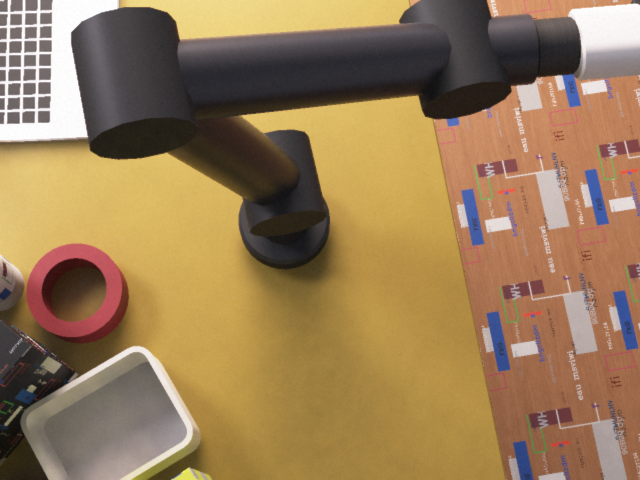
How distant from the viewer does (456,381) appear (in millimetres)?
1332

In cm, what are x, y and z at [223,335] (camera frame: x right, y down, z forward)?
(-11.6, 11.4, 134.6)

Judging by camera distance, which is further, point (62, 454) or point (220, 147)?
point (62, 454)

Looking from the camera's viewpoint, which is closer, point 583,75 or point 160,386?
point 583,75

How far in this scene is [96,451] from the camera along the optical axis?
51.58 inches

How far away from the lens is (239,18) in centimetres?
144.5

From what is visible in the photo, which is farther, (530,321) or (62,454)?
(530,321)

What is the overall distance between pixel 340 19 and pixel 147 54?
0.64 m

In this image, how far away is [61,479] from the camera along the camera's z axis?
1255mm

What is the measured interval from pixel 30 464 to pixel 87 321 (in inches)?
7.12

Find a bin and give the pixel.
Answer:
(112, 422)

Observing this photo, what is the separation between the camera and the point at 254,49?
2.936ft

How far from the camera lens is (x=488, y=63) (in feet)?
3.25

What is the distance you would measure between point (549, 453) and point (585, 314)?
0.27 m

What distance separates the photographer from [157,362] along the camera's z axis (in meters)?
1.28

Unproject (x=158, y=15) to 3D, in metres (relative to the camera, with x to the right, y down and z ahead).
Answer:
(-0.123, -0.171, 0.856)

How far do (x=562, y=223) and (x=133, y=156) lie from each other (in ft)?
4.52

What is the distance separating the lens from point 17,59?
55.83 inches
